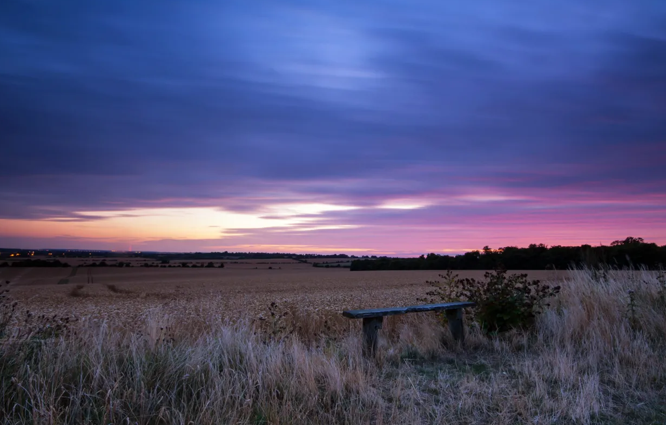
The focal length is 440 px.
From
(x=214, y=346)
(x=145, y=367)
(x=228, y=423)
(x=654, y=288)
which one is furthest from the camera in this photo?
(x=654, y=288)

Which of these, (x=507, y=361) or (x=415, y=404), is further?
(x=507, y=361)

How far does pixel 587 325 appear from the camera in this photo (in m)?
7.01

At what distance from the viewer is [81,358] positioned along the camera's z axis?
421 centimetres

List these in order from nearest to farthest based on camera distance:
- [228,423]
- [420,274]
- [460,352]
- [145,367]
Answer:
[228,423] → [145,367] → [460,352] → [420,274]

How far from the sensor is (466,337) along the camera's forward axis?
7386 mm

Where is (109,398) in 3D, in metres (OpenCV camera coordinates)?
(-1.86, 1.56, 3.72)

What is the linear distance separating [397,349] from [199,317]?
4424 millimetres

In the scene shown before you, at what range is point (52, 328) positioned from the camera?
563cm

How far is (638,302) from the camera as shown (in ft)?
24.9

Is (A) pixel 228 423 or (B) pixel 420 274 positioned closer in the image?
(A) pixel 228 423

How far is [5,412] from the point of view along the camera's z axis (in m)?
3.39

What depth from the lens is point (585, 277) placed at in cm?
936

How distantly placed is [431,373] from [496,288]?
2.96 metres

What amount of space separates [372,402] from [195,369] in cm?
176

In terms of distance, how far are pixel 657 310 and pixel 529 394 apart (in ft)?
14.5

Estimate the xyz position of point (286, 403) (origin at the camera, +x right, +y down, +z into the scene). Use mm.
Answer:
(-411, 1704, 3938)

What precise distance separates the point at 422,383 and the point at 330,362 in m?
1.07

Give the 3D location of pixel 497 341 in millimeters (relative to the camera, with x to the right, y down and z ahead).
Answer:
(2548, 2000, 6785)

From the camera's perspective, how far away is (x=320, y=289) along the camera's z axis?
2364 cm

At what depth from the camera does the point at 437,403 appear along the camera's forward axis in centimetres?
440

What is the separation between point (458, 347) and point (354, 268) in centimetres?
4876

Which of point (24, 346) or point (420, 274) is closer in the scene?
point (24, 346)
